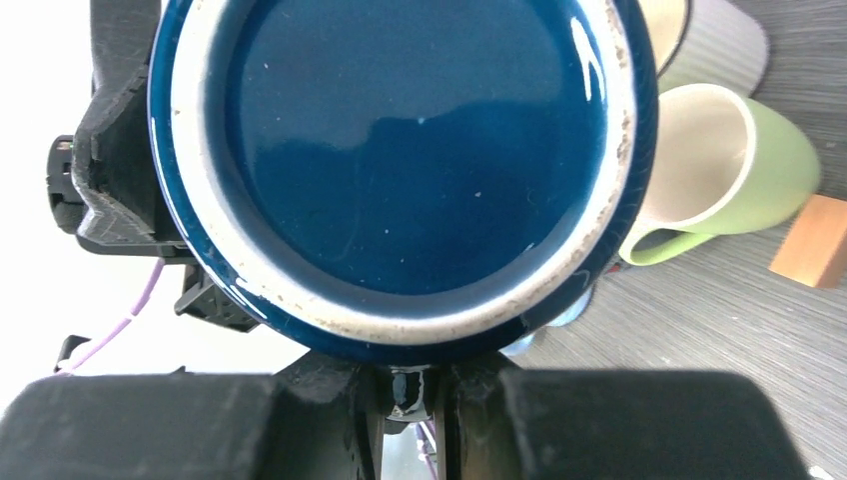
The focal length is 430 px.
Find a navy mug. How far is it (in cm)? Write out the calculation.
Position in the image: (404, 142)
Endpoints: (161, 183), (646, 183)
Size in pixels = 646 - 161 = 485 px
True size: about 9.0 cm
Depth = focal length * true size / size in pixels = 430 * 9.0 / 485 = 8.0 cm
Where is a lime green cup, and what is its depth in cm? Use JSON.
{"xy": [701, 185], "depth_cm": 27.1}
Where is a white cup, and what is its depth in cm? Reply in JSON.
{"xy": [707, 37], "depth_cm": 25.7}
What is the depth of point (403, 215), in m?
0.08
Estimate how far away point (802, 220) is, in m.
0.25
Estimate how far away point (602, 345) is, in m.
0.39
